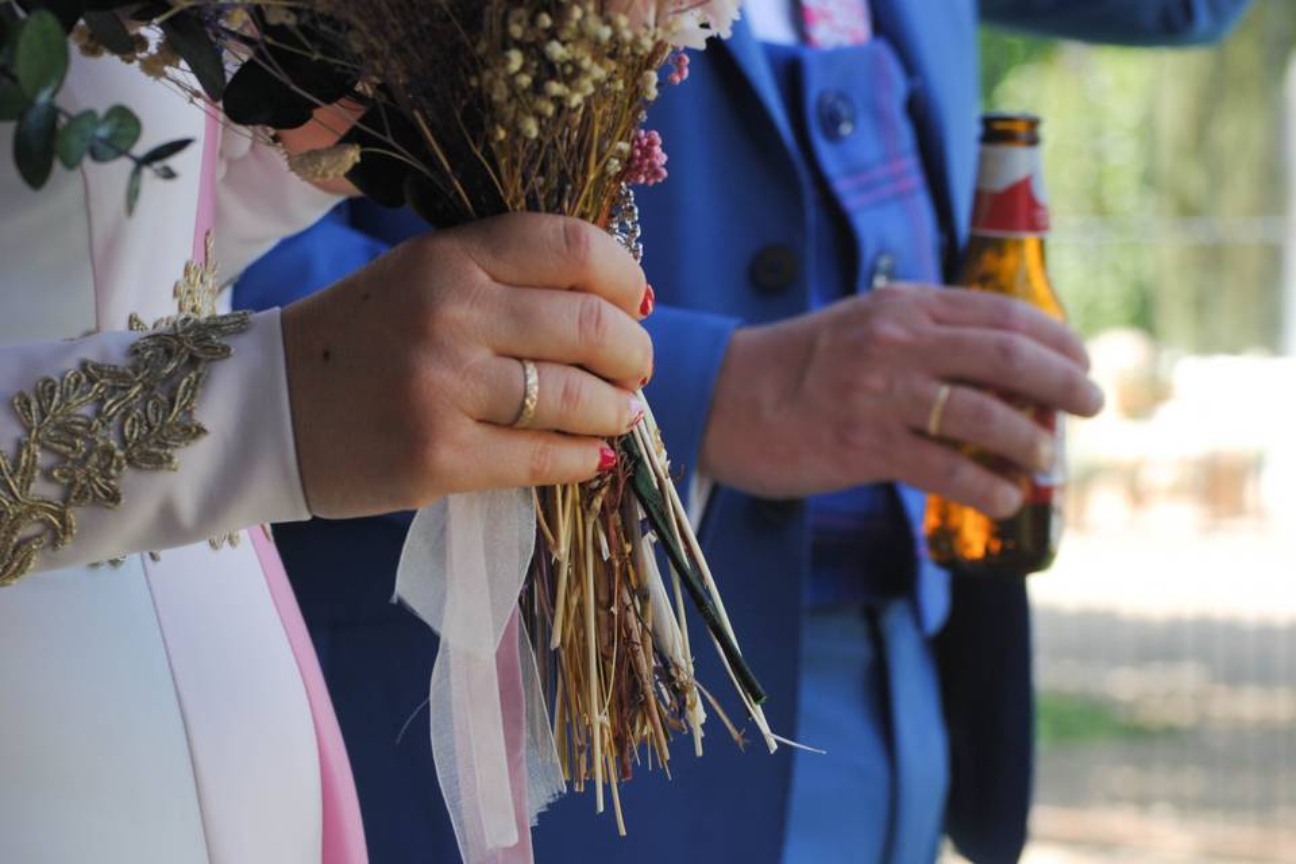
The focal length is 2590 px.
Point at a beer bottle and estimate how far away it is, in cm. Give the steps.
Location: (1022, 280)
Edge pixels: (998, 571), (1014, 118)
Size in pixels = sqrt((1014 - 998)**2 + (571 - 118)**2) = 453 px
True size ~ 21.0 cm
Depth = focal length * true size / size in pixels = 2590 * 21.0 / 453 = 120.1 cm
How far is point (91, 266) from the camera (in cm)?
90.8
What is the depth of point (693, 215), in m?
1.186
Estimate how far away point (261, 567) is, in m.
0.962
